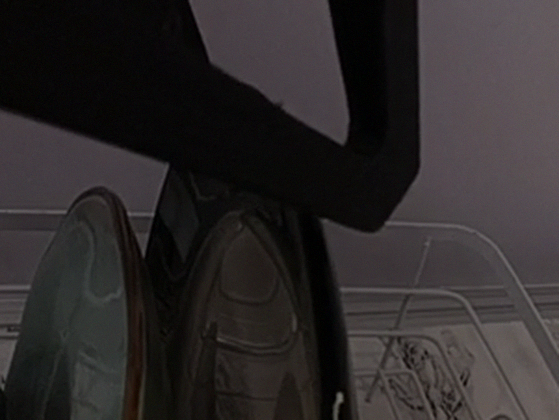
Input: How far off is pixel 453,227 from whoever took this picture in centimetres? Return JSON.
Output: {"answer_cm": 49.0}
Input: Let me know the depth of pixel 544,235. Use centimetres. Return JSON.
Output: {"answer_cm": 53.0}
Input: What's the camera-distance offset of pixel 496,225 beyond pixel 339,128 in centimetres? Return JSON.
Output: {"answer_cm": 9.8}
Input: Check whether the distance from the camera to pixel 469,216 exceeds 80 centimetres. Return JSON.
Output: {"answer": false}
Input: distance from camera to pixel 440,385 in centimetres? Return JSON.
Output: {"answer_cm": 38.5}
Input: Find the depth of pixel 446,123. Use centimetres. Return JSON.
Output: {"answer_cm": 43.5}
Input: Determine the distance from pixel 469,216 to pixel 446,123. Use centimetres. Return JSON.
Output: {"answer_cm": 9.6}
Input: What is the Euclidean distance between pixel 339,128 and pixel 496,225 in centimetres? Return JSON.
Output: {"answer_cm": 18.4}
